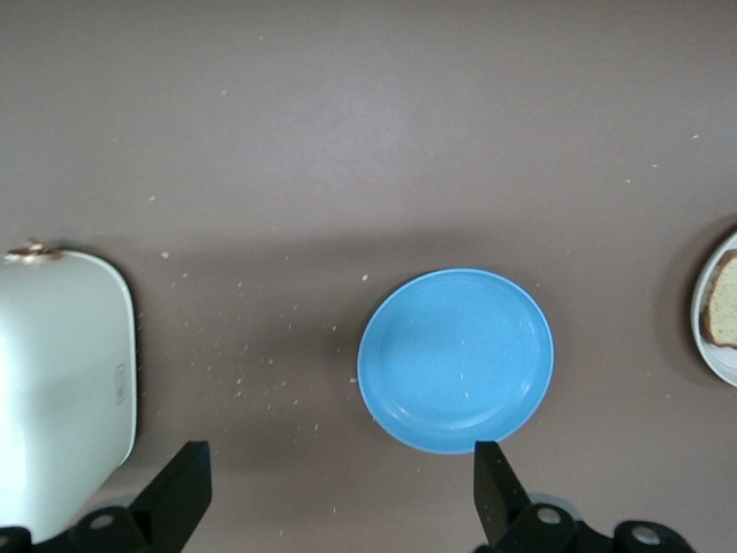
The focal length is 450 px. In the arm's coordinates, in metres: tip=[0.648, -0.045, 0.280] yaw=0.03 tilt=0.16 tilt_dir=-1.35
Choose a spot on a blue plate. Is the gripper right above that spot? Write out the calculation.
Blue plate: at (456, 348)
Spot straight below the gripper: (352, 272)
Error right in the image ≈ 0.105 m
Error up in the image ≈ -0.081 m
Image right, in the arm's axes = (cos(yaw), sin(yaw)) = (cos(0.03), sin(0.03)) = (1.000, 0.030)
Image up, in the arm's axes = (-sin(yaw), cos(yaw)) = (-0.030, 1.000)
Move = error right × image right + error up × image up = 0.105 × (1.000, 0.030) + (-0.081) × (-0.030, 1.000) = (0.107, -0.078) m
Target = tip + move = (0.648, -0.045) + (0.107, -0.078) = (0.755, -0.123) m
Distance to move = √(0.107² + (-0.078)²) = 0.132 m
Lined up (within 0.02 m)? 0.132 ≥ 0.02, so no
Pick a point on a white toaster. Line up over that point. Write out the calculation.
White toaster: at (67, 331)
Spot straight below the gripper: (352, 272)
Error right in the image ≈ -0.219 m
Error up in the image ≈ -0.014 m
Image right, in the arm's axes = (cos(yaw), sin(yaw)) = (cos(0.03), sin(0.03)) = (1.000, 0.030)
Image up, in the arm's axes = (-sin(yaw), cos(yaw)) = (-0.030, 1.000)
Move = error right × image right + error up × image up = -0.219 × (1.000, 0.030) + (-0.014) × (-0.030, 1.000) = (-0.219, -0.021) m
Target = tip + move = (0.648, -0.045) + (-0.219, -0.021) = (0.429, -0.066) m
Distance to move = √((-0.219)² + (-0.021)²) = 0.220 m
Lined up to begin with (within 0.02 m)? 0.220 ≥ 0.02, so no
